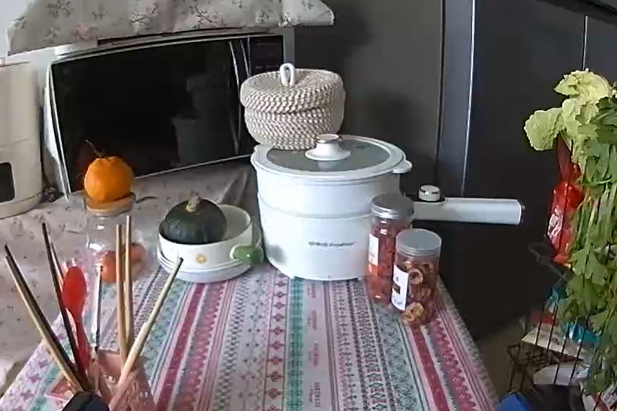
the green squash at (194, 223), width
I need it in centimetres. 10.1 centimetres
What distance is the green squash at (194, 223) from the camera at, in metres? 0.692 metres
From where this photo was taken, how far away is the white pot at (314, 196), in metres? 0.629 metres
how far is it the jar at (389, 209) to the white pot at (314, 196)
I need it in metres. 0.104 metres
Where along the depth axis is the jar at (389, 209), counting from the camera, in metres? 0.602 metres
